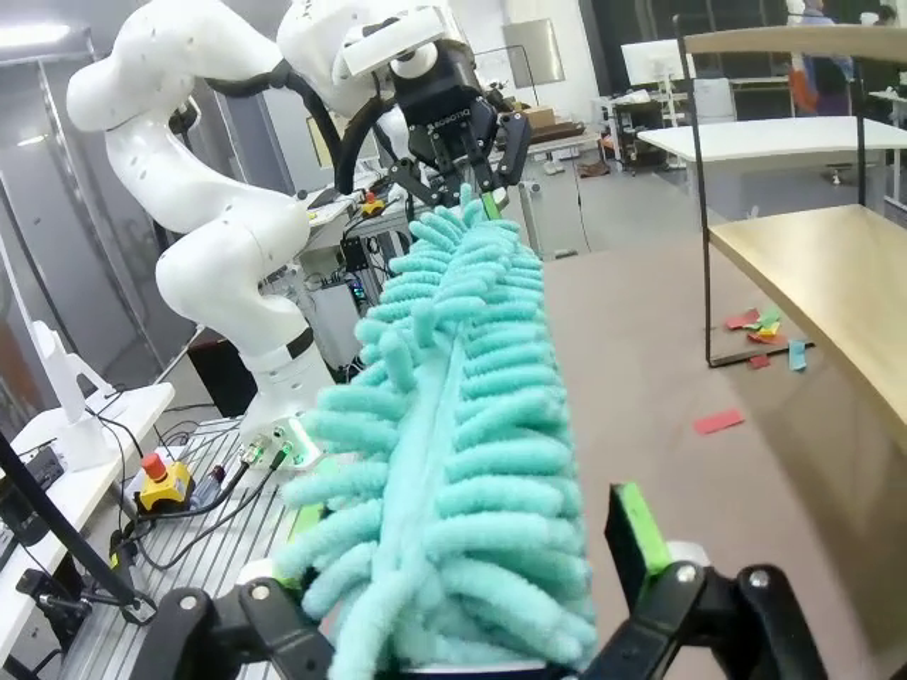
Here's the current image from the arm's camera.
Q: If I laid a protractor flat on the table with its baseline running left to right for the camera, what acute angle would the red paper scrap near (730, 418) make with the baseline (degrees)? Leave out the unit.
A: 2
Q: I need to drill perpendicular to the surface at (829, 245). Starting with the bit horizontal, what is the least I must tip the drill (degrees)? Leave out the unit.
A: 90
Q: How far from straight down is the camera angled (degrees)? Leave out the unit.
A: 63
